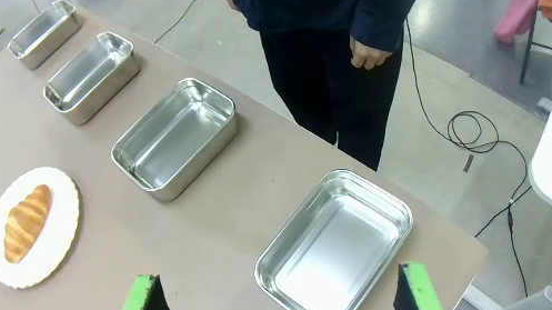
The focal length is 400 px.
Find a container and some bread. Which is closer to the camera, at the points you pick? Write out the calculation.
Container: pixel (330, 253), depth ≈ 50.4 cm
Bread: pixel (24, 223), depth ≈ 57.6 cm
Comparison: 50.4 < 57.6
Closer to the camera: container
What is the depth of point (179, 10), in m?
2.189
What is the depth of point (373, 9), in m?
0.601
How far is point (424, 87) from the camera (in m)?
1.627
